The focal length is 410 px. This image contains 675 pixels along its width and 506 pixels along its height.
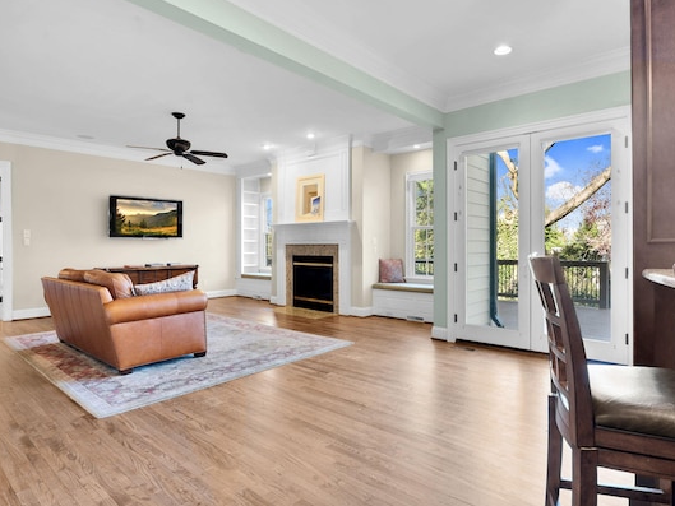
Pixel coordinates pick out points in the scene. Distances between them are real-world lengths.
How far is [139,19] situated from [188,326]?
2.61 metres

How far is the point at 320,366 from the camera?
3.75m

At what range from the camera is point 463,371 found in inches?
139

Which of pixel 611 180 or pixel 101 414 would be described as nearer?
pixel 101 414

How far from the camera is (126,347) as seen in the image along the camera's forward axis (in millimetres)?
3566

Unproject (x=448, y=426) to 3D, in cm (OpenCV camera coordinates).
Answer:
(68, 106, 245)

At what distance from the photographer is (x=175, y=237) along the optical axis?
816 centimetres

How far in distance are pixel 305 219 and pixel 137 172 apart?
3.29m

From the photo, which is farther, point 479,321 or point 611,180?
point 479,321

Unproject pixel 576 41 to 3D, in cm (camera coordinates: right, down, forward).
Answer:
(203, -180, 337)

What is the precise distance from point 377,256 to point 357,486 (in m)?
4.99

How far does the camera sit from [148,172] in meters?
7.81

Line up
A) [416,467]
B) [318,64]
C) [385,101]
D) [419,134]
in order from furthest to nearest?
[419,134], [385,101], [318,64], [416,467]

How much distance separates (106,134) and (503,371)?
6.48 meters

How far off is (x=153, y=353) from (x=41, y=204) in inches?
175

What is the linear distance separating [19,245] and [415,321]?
6.10 m

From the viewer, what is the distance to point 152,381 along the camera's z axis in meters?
3.40

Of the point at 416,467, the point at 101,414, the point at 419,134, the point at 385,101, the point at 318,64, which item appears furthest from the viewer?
the point at 419,134

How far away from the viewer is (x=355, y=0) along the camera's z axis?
2.88 metres

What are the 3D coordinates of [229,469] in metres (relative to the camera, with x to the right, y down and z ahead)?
(-0.54, 1.08, 2.03)

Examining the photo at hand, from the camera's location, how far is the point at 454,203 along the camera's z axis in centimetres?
462

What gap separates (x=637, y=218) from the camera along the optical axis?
1628 millimetres

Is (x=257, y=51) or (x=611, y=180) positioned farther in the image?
(x=611, y=180)
